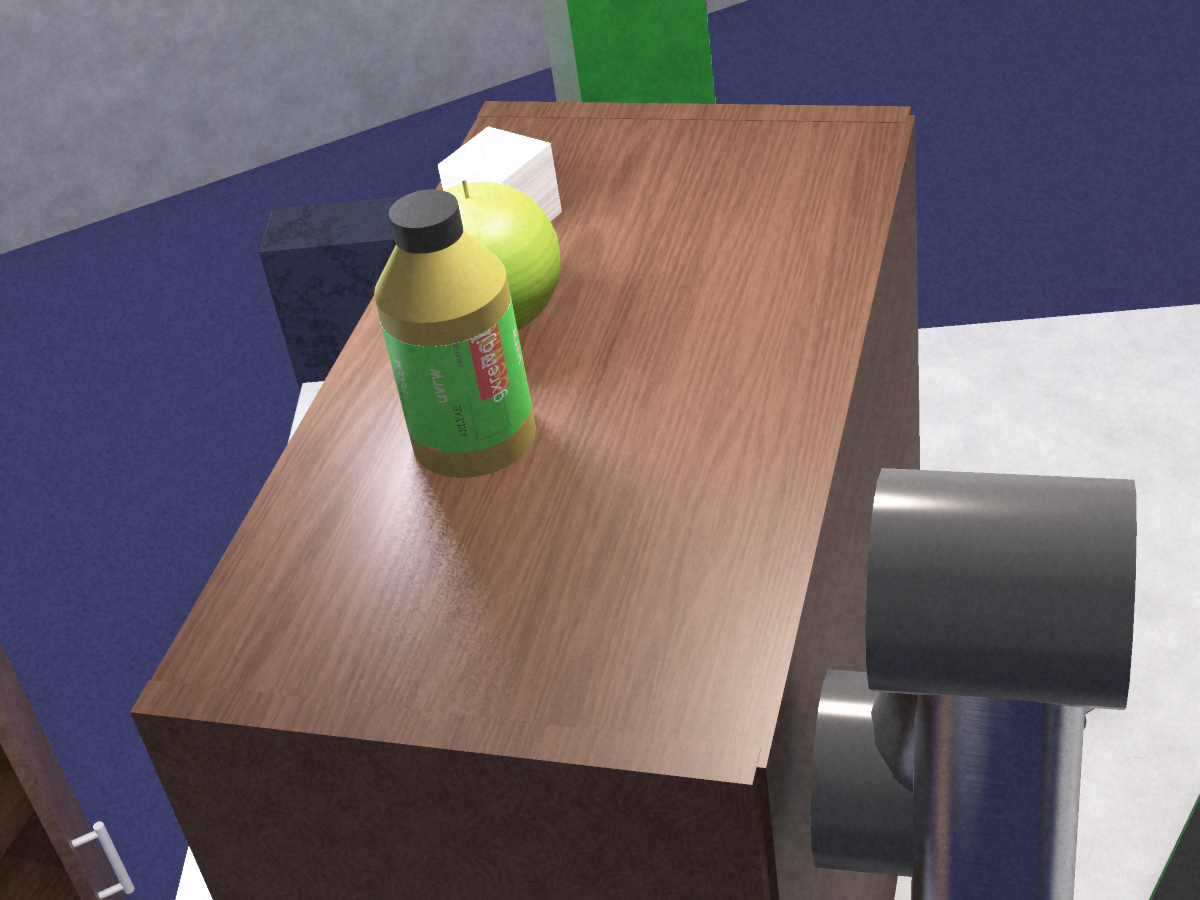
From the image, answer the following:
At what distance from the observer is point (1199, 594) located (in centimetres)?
137.7

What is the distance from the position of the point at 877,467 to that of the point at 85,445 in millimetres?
2503

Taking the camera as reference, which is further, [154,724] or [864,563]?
[864,563]

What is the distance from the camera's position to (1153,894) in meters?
1.168

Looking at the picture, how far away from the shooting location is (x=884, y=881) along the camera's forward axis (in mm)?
1125

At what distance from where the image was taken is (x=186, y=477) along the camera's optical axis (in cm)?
309.4

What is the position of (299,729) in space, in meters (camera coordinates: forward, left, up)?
(0.705, 0.119, -0.111)

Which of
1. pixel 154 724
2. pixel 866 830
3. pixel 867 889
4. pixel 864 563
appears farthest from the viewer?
pixel 867 889

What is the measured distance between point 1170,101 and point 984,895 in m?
3.283

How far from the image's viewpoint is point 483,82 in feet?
13.244

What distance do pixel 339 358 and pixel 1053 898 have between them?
44.1cm

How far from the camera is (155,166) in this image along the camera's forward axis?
3.801 m

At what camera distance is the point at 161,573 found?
2.908 m

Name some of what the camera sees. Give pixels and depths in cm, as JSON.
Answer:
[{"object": "bottle", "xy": [453, 342], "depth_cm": 76.4}]

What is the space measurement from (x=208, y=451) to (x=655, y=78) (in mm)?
1063

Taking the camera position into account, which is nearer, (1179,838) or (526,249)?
(526,249)

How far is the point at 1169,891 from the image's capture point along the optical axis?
3.831 ft

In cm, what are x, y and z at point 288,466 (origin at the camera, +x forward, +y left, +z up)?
(83.5, 14.7, -0.8)
